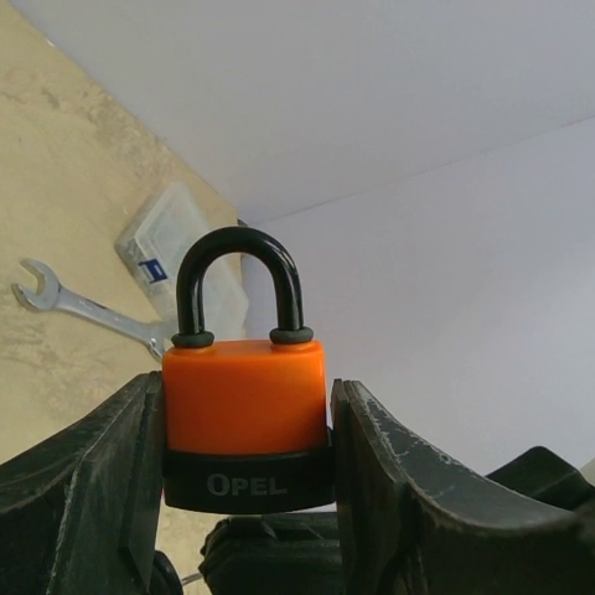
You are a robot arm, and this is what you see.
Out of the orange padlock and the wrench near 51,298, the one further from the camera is the wrench.
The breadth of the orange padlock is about 39 mm.
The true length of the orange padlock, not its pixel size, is 67 mm.
